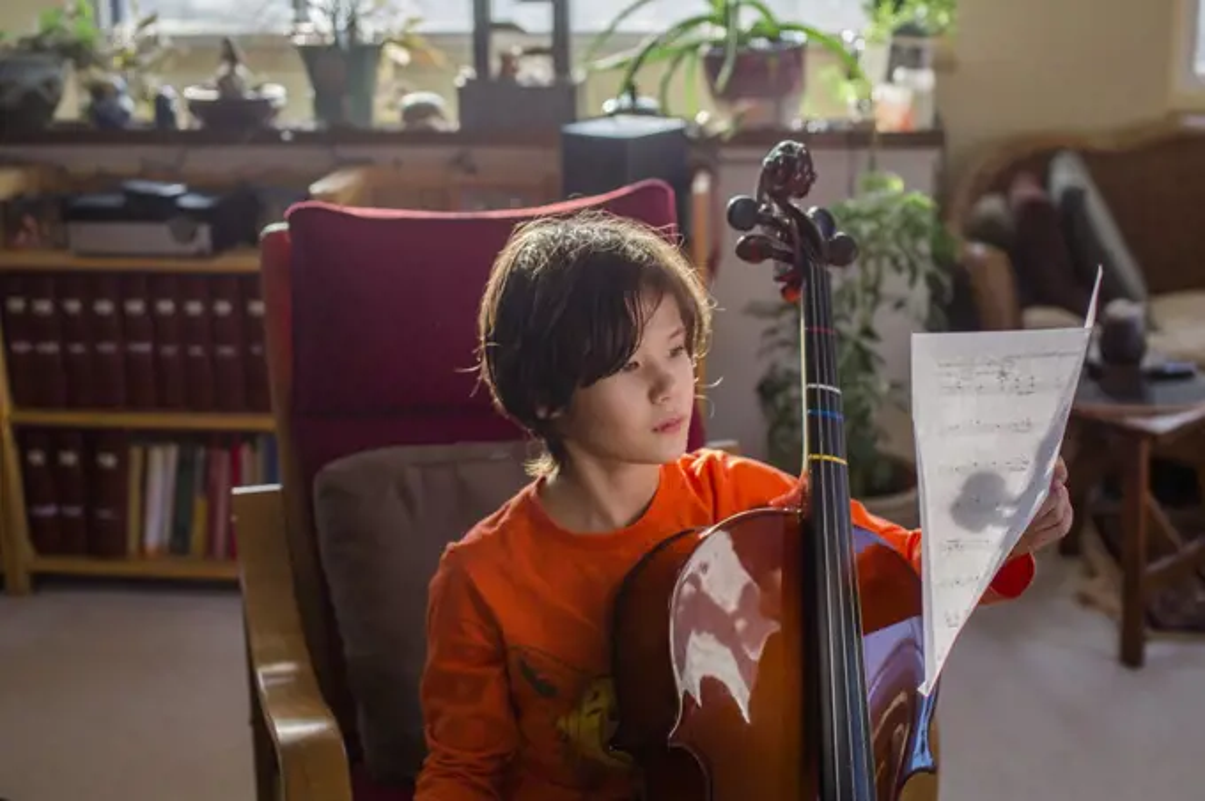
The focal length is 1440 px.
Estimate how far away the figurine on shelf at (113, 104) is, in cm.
315.0
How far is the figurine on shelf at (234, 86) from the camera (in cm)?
307.8
